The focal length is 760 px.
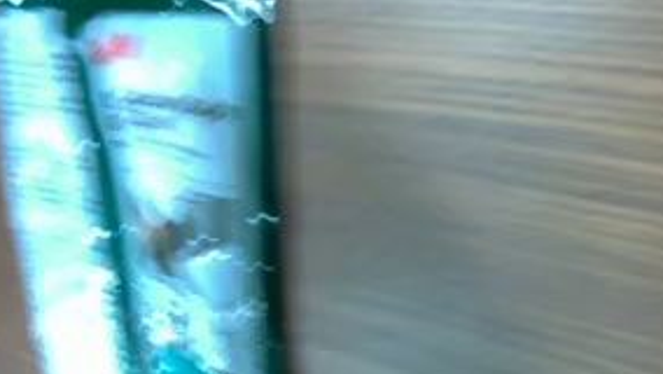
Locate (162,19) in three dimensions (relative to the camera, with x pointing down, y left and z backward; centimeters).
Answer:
(-4.8, 4.7, -23.8)

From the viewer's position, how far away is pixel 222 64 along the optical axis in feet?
0.740

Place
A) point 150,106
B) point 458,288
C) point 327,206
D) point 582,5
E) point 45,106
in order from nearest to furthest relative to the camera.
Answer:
1. point 582,5
2. point 458,288
3. point 327,206
4. point 150,106
5. point 45,106

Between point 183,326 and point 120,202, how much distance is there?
4.7cm

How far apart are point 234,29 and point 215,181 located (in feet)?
0.146

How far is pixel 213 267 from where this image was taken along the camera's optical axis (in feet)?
0.801

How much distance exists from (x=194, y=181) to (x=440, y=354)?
9.1 centimetres

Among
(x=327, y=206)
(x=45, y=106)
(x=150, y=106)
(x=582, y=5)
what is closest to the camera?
(x=582, y=5)

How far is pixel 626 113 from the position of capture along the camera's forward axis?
15.8cm

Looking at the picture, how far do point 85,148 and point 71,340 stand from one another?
0.283 ft

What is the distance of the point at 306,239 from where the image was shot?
0.235 meters

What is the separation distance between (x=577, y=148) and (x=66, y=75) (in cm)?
17.8

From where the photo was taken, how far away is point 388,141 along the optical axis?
0.672 feet

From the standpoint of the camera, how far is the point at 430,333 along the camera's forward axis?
0.210 m

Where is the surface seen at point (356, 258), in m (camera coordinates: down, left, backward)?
(0.021, -0.008, -0.223)

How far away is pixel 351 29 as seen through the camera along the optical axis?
205mm

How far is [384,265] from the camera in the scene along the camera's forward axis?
0.710ft

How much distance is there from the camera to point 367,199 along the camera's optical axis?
0.704 ft

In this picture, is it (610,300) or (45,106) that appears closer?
(610,300)

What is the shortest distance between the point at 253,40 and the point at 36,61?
0.324 ft

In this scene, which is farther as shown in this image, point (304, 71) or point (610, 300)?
point (304, 71)

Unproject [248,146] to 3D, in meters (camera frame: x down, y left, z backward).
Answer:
(-0.011, 0.023, -0.230)
